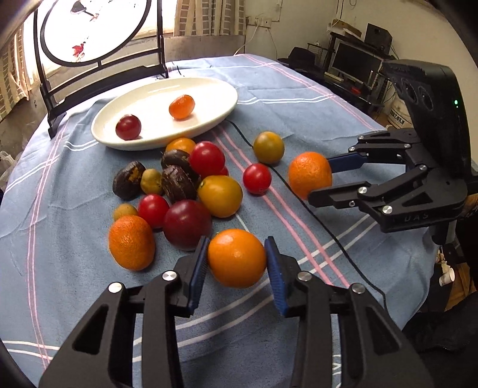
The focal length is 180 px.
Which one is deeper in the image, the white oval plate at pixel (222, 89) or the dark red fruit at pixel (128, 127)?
The white oval plate is more distant.

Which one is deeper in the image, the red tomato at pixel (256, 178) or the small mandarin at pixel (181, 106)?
The small mandarin is more distant.

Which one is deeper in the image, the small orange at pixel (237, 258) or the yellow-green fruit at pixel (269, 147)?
The yellow-green fruit is more distant.

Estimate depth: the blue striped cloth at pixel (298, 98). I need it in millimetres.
Its depth is about 377 mm.

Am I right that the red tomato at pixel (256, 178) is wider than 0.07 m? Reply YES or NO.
NO

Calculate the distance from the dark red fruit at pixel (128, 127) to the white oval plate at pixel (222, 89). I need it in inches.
Roughly 7.5 in.

